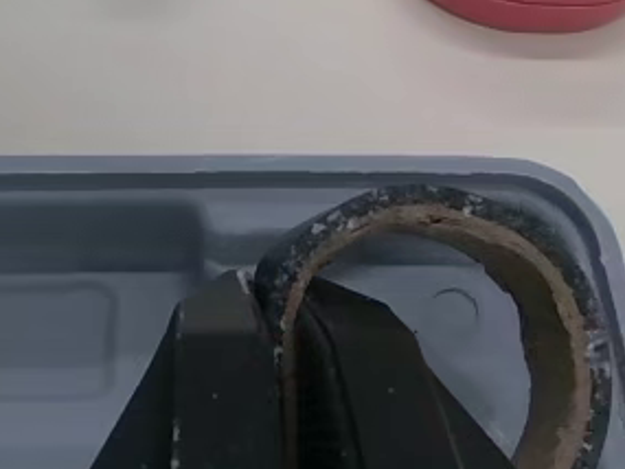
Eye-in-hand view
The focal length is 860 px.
In this picture, how far from the camera is the tape roll located at (433, 220), in metres? 0.092 metres
If I'm looking through this camera, how far away is pixel (148, 292), in metres? 0.131 metres
Camera-to-pixel (99, 314) range, in metres? 0.131 metres
Tell me the distance from the camera to pixel (415, 408). (in metres) 0.071 metres
Find the depth of pixel (492, 226). (in metres) 0.093 metres
Say the depth of pixel (426, 202). (in metres) 0.092 metres
Checking: how far is pixel (268, 334) from my camera right now, in metres? 0.077 metres
Depth estimate for pixel (308, 327), please. (in metres) 0.081 metres
